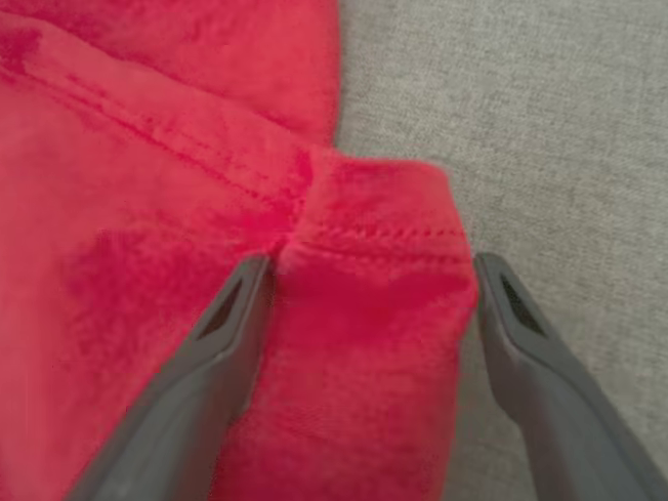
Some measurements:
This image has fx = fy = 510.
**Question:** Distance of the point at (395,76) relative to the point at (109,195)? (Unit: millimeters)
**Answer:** About 85 millimeters.

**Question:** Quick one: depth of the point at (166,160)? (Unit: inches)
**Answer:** I'd say 5.6 inches.

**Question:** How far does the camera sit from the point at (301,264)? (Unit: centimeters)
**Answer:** That's 11.1 centimeters.

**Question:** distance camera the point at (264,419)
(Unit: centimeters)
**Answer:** Estimated at 10.3 centimeters.

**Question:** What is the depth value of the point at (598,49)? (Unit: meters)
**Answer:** 0.131 meters.

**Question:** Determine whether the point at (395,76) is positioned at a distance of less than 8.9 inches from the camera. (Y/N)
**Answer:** Y

